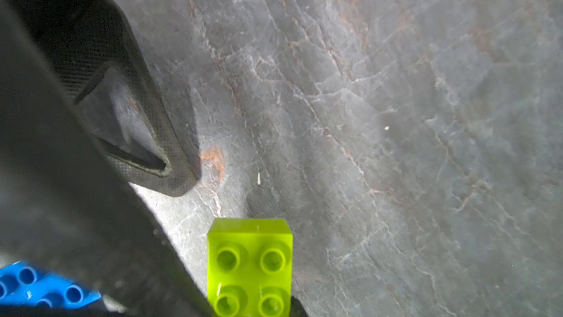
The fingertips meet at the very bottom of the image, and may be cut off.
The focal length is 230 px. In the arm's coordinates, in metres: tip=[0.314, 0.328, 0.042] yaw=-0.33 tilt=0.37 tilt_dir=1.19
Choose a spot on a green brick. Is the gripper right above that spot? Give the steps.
Green brick: pixel (248, 245)
Spot straight below the gripper: (250, 311)
Gap right in the picture ≈ -0.001 m
Gap up in the picture ≈ 0.030 m
Picture right, in the arm's axes = (cos(yaw), sin(yaw)) = (cos(-0.33), sin(-0.33)) = (0.946, -0.324)
Picture up, in the arm's axes = (-sin(yaw), cos(yaw)) = (0.324, 0.946)
Move = gap right × picture right + gap up × picture up = -0.001 × (0.946, -0.324) + 0.030 × (0.324, 0.946) = (0.009, 0.029) m
New position = tip + move = (0.314, 0.328) + (0.009, 0.029) = (0.323, 0.357) m
Distance to move = √(0.009² + 0.029²) = 0.030 m
Lined up (within 0.02 m)? 0.030 ≥ 0.02, so no
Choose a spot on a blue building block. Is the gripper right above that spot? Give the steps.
Blue building block: pixel (16, 285)
Spot straight below the gripper: (250, 311)
Gap right in the picture ≈ -0.113 m
Gap up in the picture ≈ 0.002 m
Picture right, in the arm's axes = (cos(yaw), sin(yaw)) = (cos(-0.33), sin(-0.33)) = (0.946, -0.324)
Picture up, in the arm's axes = (-sin(yaw), cos(yaw)) = (0.324, 0.946)
Move = gap right × picture right + gap up × picture up = -0.113 × (0.946, -0.324) + 0.002 × (0.324, 0.946) = (-0.106, 0.039) m
New position = tip + move = (0.314, 0.328) + (-0.106, 0.039) = (0.208, 0.367) m
Distance to move = √((-0.106)² + 0.039²) = 0.113 m
Lined up (within 0.02 m)? 0.113 ≥ 0.02, so no
